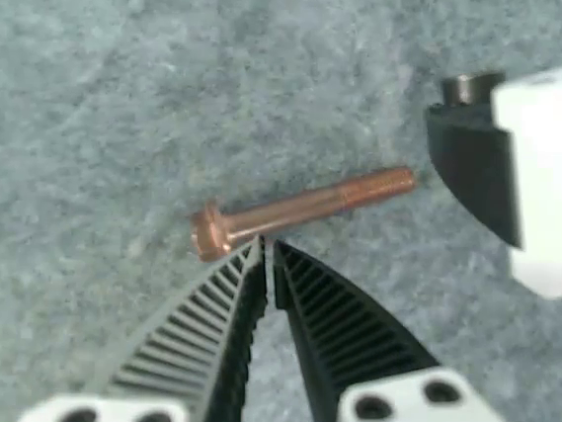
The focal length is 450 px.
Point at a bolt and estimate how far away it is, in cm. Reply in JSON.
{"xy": [297, 211], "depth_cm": 14.7}
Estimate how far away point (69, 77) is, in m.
0.14
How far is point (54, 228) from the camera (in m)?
0.14
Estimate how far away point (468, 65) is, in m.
0.16
